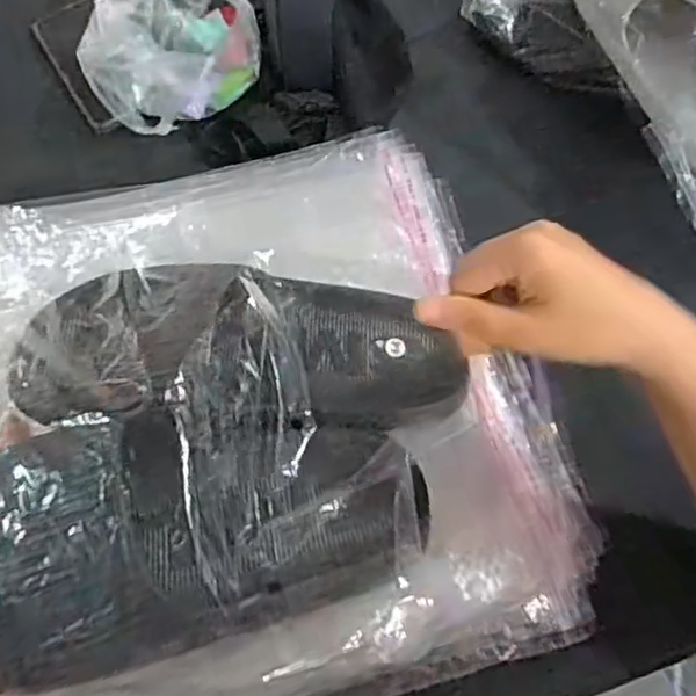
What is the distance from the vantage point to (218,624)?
35.6 cm

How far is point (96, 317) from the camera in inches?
16.14

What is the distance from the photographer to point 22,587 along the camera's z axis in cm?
34.7

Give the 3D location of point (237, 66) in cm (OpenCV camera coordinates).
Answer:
(-9.6, -24.4, 56.2)

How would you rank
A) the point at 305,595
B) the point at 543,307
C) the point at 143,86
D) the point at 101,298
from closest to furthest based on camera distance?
1. the point at 543,307
2. the point at 305,595
3. the point at 101,298
4. the point at 143,86

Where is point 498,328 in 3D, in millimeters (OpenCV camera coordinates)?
(76, -13, 351)

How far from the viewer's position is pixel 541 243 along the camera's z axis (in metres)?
0.344

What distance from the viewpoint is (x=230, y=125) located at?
1.845ft

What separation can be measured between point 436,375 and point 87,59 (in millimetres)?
376

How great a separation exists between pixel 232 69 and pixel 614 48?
325mm

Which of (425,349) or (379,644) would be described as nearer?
(379,644)

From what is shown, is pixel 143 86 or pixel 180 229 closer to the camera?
pixel 180 229

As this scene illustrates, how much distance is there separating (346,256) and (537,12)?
1.051 ft

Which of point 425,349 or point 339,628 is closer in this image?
point 339,628

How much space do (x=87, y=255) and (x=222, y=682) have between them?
266mm

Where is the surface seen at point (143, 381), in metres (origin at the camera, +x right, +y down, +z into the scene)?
(-0.104, 0.013, 0.369)

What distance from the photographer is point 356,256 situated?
18.90 inches

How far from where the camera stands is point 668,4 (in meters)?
0.484

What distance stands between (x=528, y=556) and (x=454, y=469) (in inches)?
2.35

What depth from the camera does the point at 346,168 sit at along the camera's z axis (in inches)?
19.61

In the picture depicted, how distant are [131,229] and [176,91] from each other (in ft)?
0.436

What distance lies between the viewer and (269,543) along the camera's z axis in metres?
0.382

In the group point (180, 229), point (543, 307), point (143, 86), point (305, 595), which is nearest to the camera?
point (543, 307)
